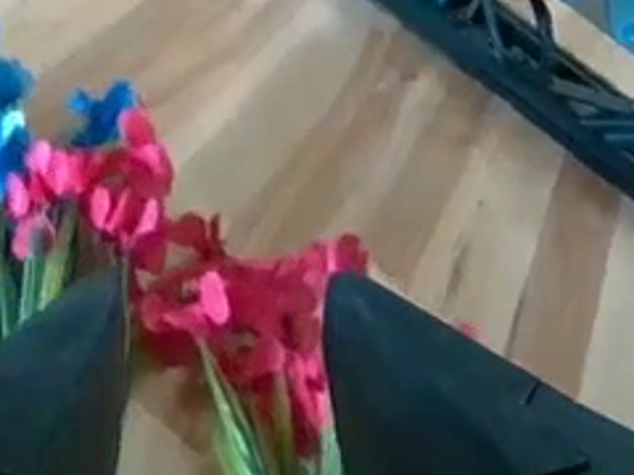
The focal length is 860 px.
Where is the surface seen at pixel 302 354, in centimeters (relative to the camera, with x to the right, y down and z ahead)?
(-0.7, 4.6, 34.6)

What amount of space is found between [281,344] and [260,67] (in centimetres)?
18.6

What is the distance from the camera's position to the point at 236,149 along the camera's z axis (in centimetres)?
42.2

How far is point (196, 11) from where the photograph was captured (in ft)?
1.524

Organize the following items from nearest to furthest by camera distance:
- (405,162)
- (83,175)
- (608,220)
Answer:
(83,175) → (405,162) → (608,220)

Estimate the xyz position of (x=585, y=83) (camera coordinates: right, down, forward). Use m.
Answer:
(0.177, -0.106, 0.612)

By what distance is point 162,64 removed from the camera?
16.79 inches

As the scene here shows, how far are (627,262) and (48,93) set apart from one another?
355 mm

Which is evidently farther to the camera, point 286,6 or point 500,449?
point 286,6

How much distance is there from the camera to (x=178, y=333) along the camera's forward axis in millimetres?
314

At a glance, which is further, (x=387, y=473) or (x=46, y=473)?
(x=387, y=473)

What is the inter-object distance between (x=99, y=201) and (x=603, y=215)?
0.365m

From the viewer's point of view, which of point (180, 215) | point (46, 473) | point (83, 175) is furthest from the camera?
point (180, 215)

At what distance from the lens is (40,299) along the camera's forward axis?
27.8 cm

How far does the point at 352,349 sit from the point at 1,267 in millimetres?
214

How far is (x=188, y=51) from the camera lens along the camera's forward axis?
442 millimetres

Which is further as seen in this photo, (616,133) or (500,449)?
(616,133)

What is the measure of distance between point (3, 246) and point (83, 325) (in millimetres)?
220

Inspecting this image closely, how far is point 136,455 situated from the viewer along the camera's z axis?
307 millimetres

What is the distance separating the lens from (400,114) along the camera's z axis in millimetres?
511

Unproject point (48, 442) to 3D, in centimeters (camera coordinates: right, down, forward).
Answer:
(-2.0, 1.5, 6.1)

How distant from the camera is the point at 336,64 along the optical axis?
1.659 ft

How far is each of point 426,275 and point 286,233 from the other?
0.261 ft
